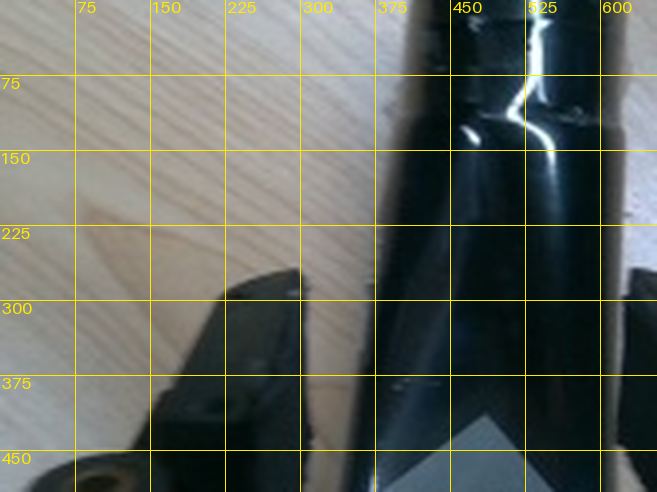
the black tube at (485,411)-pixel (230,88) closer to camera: The black tube at (485,411)
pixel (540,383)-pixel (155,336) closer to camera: Pixel (540,383)
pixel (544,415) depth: 4.2 inches
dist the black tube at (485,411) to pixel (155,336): 3.1 inches
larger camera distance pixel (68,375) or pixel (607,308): Pixel (68,375)
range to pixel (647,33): 6.7 inches
